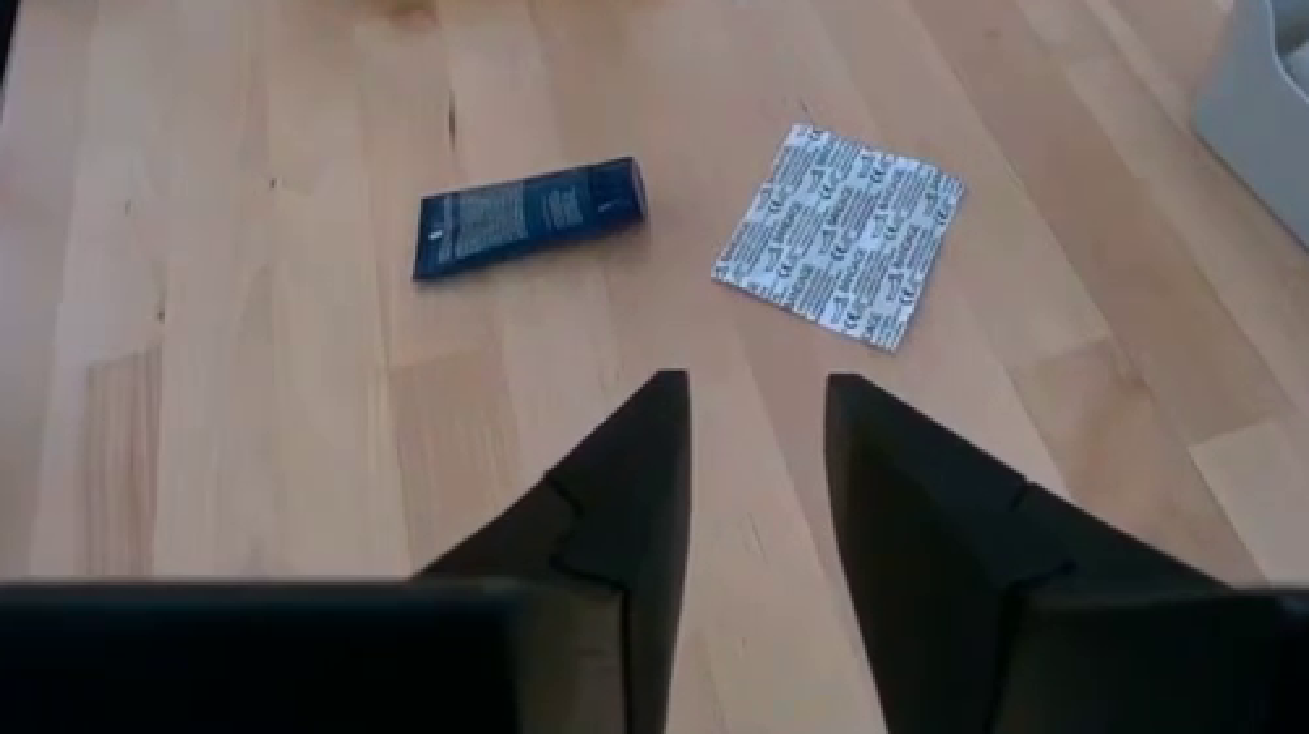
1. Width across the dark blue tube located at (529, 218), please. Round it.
3cm.
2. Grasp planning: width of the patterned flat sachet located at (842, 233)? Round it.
8cm.
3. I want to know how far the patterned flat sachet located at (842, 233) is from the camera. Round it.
36cm.
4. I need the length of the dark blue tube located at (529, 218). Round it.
10cm.
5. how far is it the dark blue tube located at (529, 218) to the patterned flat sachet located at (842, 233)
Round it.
13cm.
